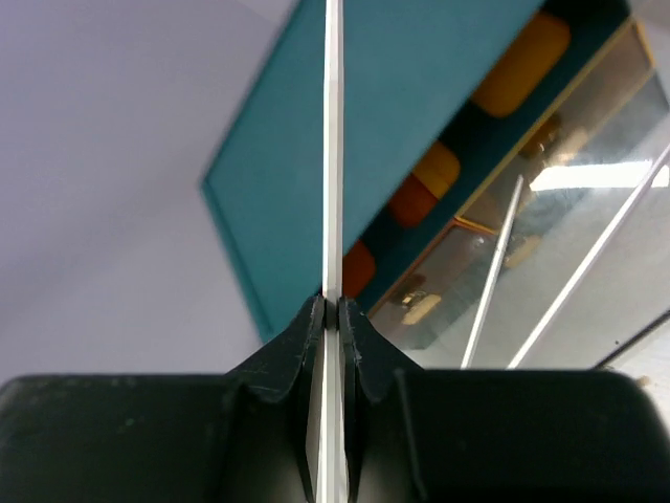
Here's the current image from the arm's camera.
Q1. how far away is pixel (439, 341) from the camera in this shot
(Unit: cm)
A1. 47.4

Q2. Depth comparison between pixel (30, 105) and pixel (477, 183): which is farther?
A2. pixel (30, 105)

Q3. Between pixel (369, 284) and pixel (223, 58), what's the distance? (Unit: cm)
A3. 48.8

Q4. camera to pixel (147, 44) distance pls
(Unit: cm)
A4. 56.9

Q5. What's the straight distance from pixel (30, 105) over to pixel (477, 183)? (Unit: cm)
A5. 51.3

